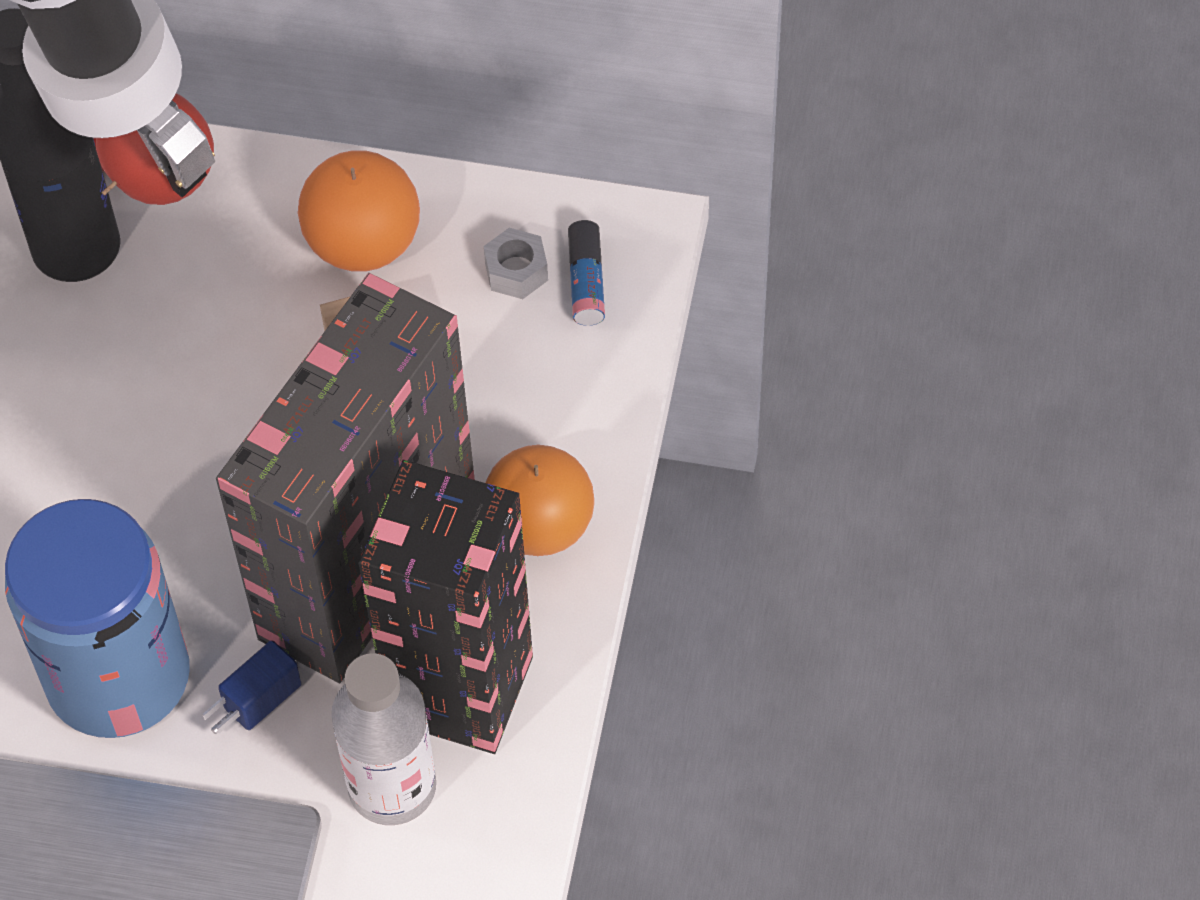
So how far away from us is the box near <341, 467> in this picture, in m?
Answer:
about 1.67 m
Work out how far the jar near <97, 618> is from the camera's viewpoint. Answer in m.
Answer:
about 1.69 m
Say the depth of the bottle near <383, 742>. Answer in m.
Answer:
about 1.69 m
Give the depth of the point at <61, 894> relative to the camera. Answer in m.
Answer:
about 1.75 m
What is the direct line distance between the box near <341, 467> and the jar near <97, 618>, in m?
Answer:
about 0.16 m
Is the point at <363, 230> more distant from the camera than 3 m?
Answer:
no
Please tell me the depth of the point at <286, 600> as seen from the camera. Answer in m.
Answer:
about 1.77 m
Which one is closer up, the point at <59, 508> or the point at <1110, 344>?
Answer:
the point at <59, 508>
